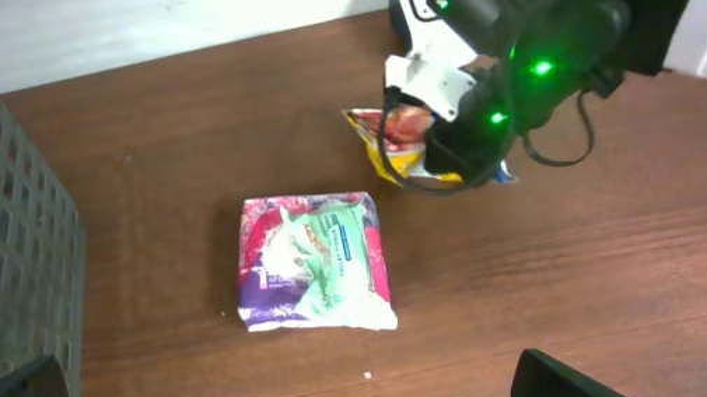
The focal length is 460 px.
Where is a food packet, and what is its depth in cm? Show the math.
Position in the image: (311, 262)
Edge pixels: (239, 262), (382, 261)
Apparent size = √((382 − 239)² + (262 − 261)²) = 143 px
Real size ≈ 13.0 cm
Depth = focal length × real size ÷ apparent size = 460 × 13.0 ÷ 143 = 41.8 cm
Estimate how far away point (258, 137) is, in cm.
55.6
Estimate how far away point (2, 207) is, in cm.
33.2
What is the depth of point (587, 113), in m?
0.52
